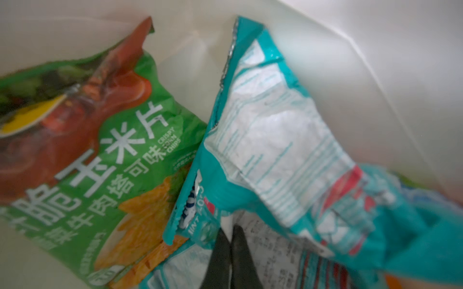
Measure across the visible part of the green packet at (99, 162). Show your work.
Real span ≈ 13.2 cm
Edges: (58, 62), (145, 275)
Apparent span = √((145 - 58)² + (275 - 62)²) = 230 px
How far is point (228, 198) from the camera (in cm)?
7.5
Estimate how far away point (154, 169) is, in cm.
9.0
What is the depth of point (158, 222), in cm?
10.5
